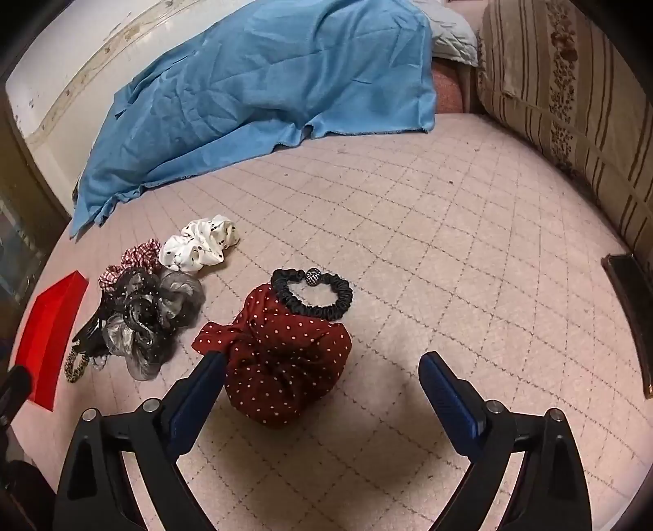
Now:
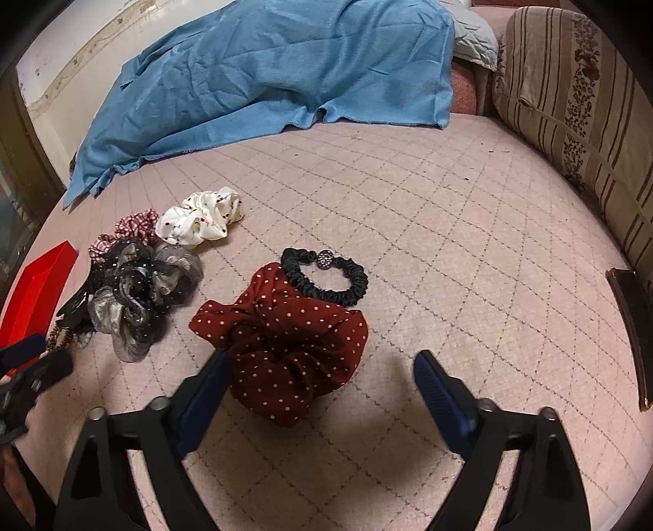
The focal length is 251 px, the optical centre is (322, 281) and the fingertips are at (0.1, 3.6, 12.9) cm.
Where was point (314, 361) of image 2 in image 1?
[301, 371]
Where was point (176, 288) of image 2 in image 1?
[181, 312]
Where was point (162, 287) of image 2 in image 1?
[168, 312]
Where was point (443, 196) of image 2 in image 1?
[427, 202]
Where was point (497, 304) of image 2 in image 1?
[481, 306]
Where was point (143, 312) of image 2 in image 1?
[152, 335]
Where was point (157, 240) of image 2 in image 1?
[161, 268]
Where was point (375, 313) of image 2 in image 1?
[361, 324]
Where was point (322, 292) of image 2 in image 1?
[308, 308]
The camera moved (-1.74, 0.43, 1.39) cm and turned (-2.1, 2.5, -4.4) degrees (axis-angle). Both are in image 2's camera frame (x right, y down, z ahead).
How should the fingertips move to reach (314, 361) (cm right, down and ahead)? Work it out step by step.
Match in image 1: (301, 371)
Lens distortion: small
With the camera's turn undone = (301, 371) rotated by (2.1, -2.5, 4.4) degrees = (284, 359)
Disparity in x = 284 - 314 = -30 px
Pixels from centre = 284 - 322 = -38 px
Depth = (focal length * move right - pixels from centre * move ahead) / disparity = (251 * (-1.74) - (-38) * 1.39) / (-30) = (-436.74 - (-52.82)) / (-30) = -383.92 / (-30) = 12.8 cm
Right of the camera = (x - centre x) * depth / focal length = (314 - 322) * 12.8 / 251 = -0.4 cm
Down from the camera = (y - centre y) * depth / focal length = (361 - 281) * 12.8 / 251 = 4.1 cm
Offset = (right, down, depth) - fingertips = (-0.4, 4.1, 12.8) - (0.1, 3.6, 12.9) = (-0.5, 0.5, -0.1) cm
Is that point where the fingertips would close? yes
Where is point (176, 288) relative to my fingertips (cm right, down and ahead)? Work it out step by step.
Match in image 1: (181, 312)
Lens distortion: too large to triangulate
Depth: about 16.2 cm
Right of the camera: about -10.7 cm
Down from the camera: about 0.5 cm
Offset = (right, down, depth) - fingertips = (-10.7, 0.5, 16.2) - (0.1, 3.6, 12.9) = (-10.8, -3.1, 3.3) cm
Is that point where the fingertips would close? no
